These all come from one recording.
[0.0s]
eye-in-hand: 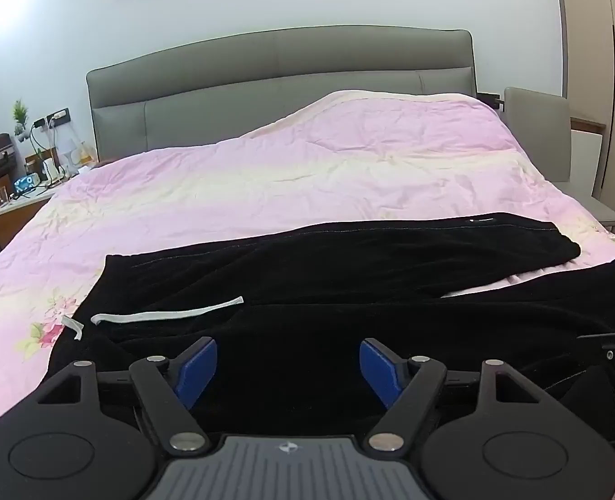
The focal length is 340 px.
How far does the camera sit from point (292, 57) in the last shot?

Close to 1.29 m.

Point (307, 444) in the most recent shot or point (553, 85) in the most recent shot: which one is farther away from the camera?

That would be point (553, 85) in the most recent shot.

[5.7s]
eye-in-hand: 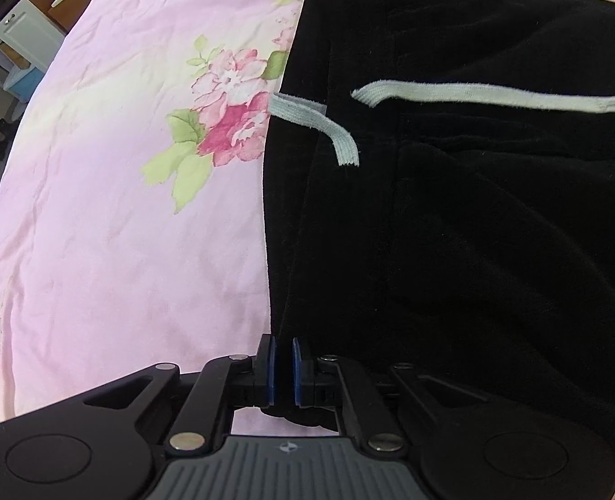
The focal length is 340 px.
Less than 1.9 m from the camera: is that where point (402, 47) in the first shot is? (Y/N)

Y

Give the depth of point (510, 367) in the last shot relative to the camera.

I'd estimate 0.13 m.

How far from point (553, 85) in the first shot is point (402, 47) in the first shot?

Roughly 0.99 m in a straight line.

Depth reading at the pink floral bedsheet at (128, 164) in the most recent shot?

Approximately 0.25 m.

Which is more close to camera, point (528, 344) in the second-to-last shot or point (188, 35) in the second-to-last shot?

Point (528, 344) in the second-to-last shot, I think.

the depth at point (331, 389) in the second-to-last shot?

Its depth is about 0.33 m.

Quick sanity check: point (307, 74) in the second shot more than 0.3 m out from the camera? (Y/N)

N

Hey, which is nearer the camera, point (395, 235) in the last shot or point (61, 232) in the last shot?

Going with point (395, 235) in the last shot.

